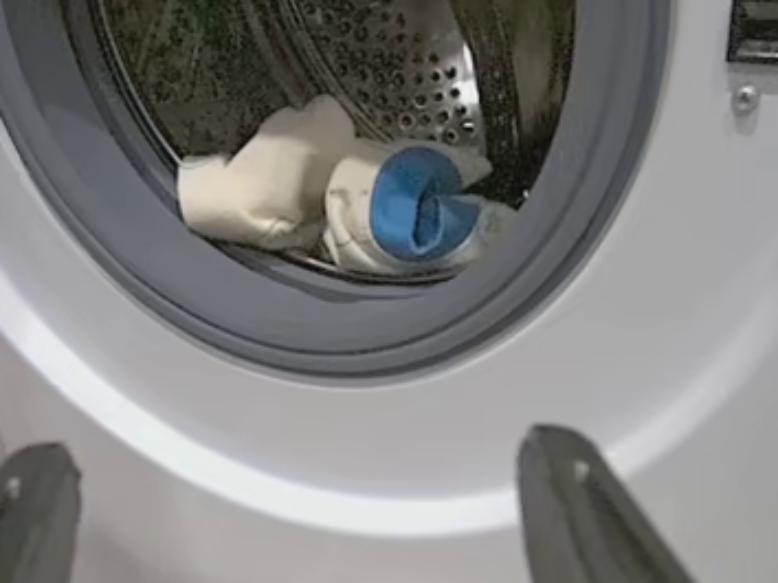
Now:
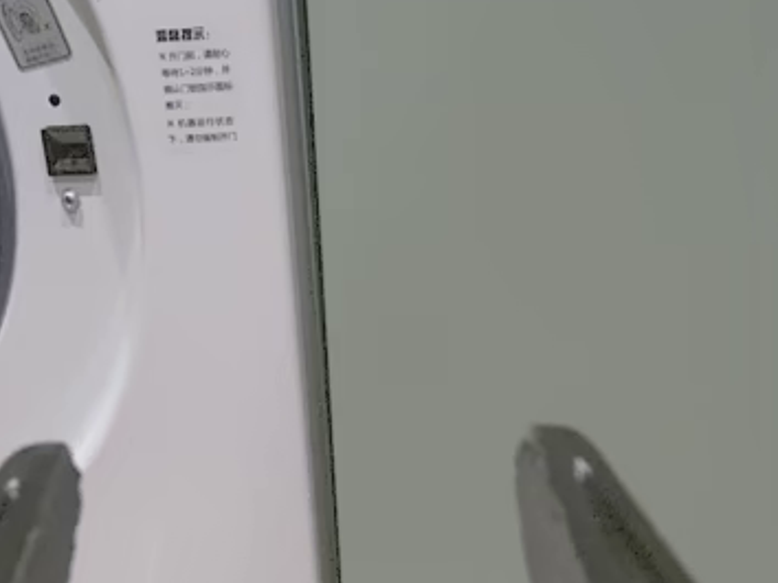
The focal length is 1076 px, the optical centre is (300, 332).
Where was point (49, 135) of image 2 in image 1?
[742, 5]
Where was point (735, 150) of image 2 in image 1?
out of view
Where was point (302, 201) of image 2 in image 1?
out of view
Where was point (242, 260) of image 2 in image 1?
out of view
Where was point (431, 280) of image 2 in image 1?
out of view
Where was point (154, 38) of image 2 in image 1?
out of view
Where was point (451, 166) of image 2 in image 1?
out of view
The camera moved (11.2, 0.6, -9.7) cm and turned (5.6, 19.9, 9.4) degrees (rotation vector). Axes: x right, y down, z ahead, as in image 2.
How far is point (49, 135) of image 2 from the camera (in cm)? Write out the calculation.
Same point in image 1: (742, 5)
Lens distortion: small
With the camera's turn undone = (742, 5) rotated by (-5.6, -19.9, -9.4) degrees = (297, 103)
Disparity in x = 297 - 49 = 248 px
Pixels from centre = 297 - 300 = -3 px
Depth = (focal length * move right - pixels from centre * move ahead) / disparity = (1076 * 11.2 - (-3) * (-9.7)) / 248 = (12051.2 - 29.1) / 248 = 12022.1 / 248 = 48.5 cm
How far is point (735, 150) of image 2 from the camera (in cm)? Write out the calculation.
Same point in image 1: out of view, so can't triangulate
Estimated depth ~ 43.1 cm
